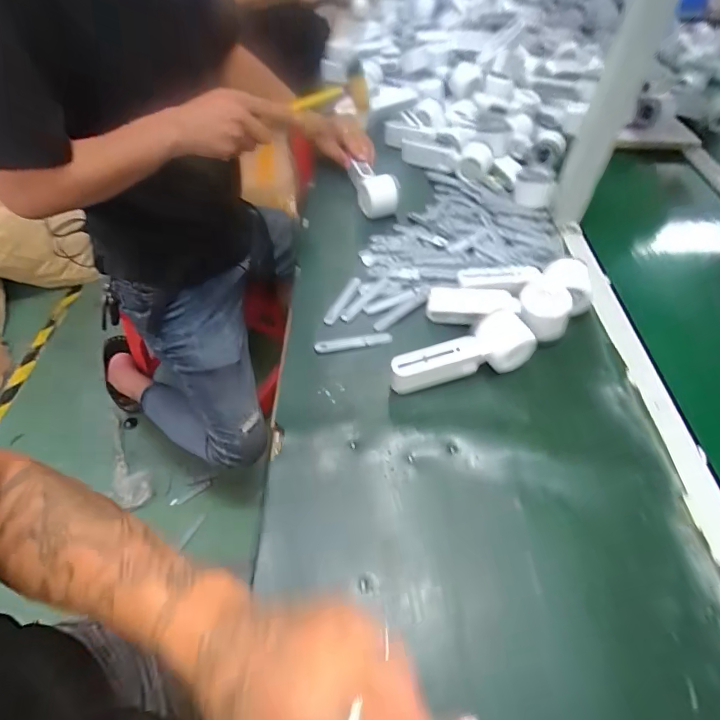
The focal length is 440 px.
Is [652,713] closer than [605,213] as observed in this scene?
Yes

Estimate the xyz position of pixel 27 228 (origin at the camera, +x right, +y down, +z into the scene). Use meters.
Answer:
(-1.035, -0.409, 1.373)

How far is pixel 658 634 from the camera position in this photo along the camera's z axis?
0.357m

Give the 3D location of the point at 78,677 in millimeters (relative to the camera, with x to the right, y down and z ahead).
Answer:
(-262, 295, 410)

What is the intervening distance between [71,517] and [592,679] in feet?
1.386

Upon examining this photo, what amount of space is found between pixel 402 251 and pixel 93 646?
0.597 m

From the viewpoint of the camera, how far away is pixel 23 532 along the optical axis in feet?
1.039

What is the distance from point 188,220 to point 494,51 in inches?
28.47

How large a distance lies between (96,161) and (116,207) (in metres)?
0.204

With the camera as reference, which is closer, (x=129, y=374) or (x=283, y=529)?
(x=283, y=529)

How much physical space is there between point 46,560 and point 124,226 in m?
0.700

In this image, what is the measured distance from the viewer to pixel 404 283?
0.608 metres

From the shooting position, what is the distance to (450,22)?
1216mm

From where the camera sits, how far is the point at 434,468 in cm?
44.2

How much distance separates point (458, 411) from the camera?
491 millimetres

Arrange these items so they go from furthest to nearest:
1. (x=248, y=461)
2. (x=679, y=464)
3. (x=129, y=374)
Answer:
1. (x=129, y=374)
2. (x=248, y=461)
3. (x=679, y=464)

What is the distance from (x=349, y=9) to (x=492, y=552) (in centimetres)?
207.1

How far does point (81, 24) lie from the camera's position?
608 millimetres

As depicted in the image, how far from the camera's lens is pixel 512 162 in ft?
2.854

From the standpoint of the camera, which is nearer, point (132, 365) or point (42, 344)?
point (132, 365)

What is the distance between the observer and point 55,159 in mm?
575

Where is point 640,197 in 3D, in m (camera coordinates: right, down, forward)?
(0.958, -0.556, 1.508)

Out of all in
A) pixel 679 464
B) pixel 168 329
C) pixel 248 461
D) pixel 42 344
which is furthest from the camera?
pixel 42 344
